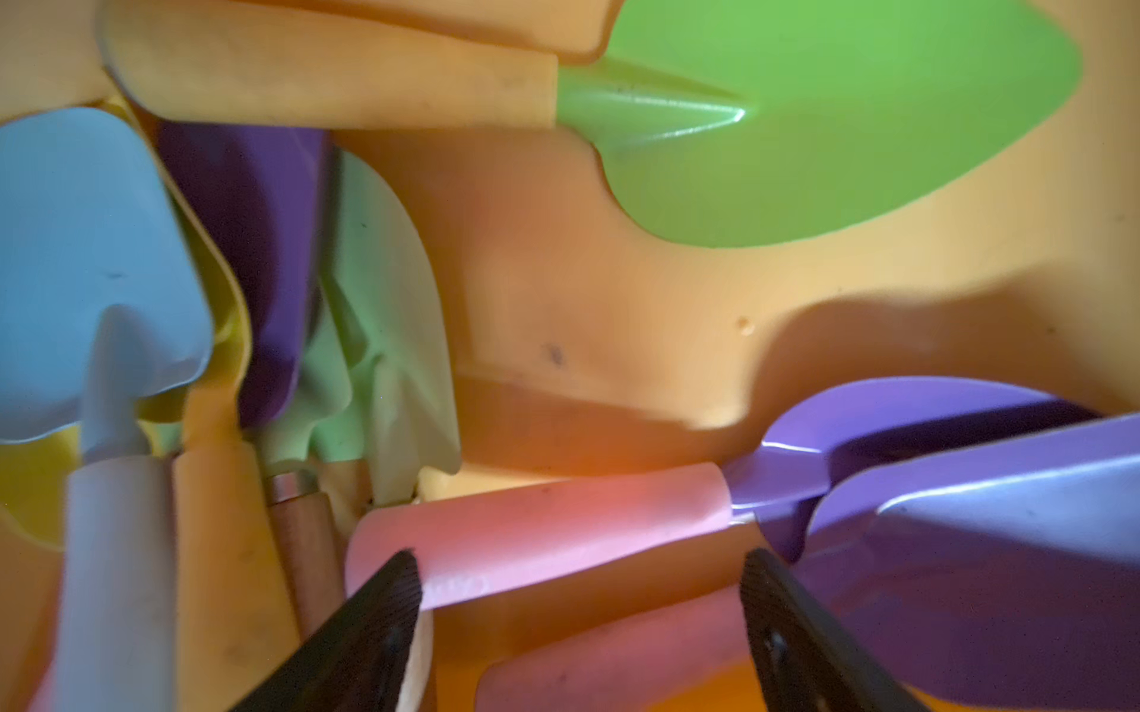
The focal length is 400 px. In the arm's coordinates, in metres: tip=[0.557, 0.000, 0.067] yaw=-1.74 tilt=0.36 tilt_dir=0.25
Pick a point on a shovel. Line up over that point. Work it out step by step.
Shovel: at (769, 120)
Going straight down, the gripper lands at: (583, 540)
Offset right in the image ≈ 0.046 m
Offset up in the image ≈ 0.101 m
Image right, in the arm's axes = (cos(yaw), sin(yaw)) = (cos(-1.74), sin(-1.74)) = (-0.168, -0.986)
Image up, in the arm's axes = (-sin(yaw), cos(yaw)) = (0.986, -0.168)
Move = offset right × image right + offset up × image up = 0.046 × (-0.168, -0.986) + 0.101 × (0.986, -0.168) = (0.092, -0.062) m
New position = tip + move = (0.557, 0.000) + (0.092, -0.062) = (0.649, -0.062) m
Distance to move = √(0.092² + (-0.062)²) = 0.111 m
Already lined up (within 0.02 m)? 0.111 ≥ 0.02, so no
